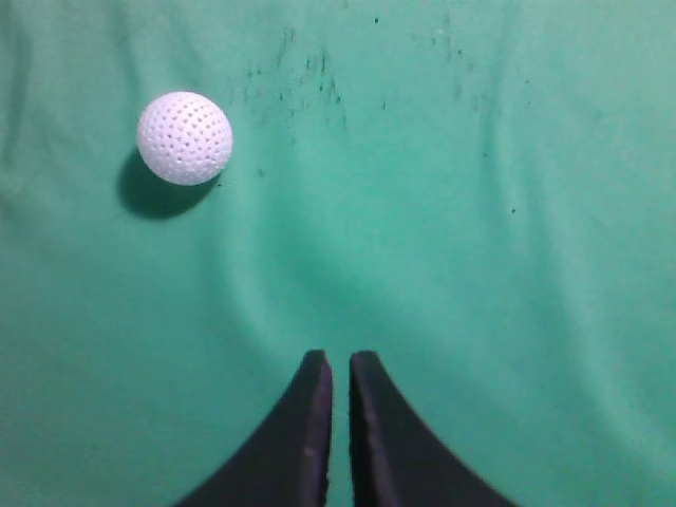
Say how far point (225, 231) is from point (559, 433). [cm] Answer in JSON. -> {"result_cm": 17.5}
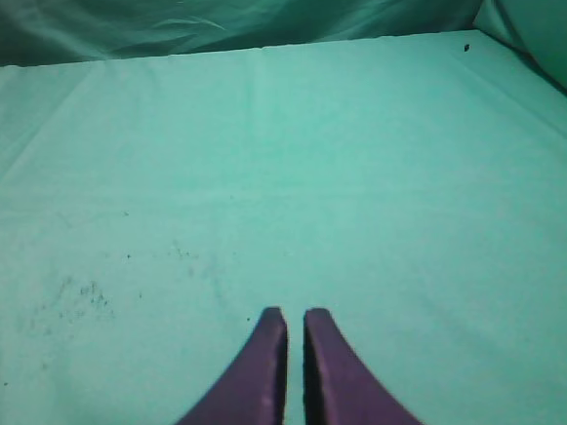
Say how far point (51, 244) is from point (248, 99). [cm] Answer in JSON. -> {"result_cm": 27.2}
